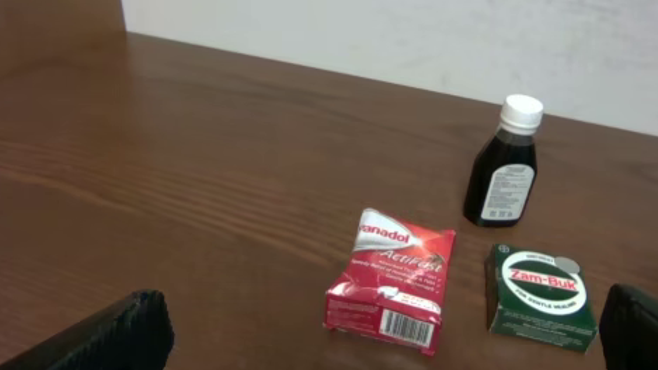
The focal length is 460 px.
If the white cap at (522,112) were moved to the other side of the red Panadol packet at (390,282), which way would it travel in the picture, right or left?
Left.
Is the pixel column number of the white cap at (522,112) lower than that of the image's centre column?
No.
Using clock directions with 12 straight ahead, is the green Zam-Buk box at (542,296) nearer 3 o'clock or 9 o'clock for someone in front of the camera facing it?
9 o'clock.
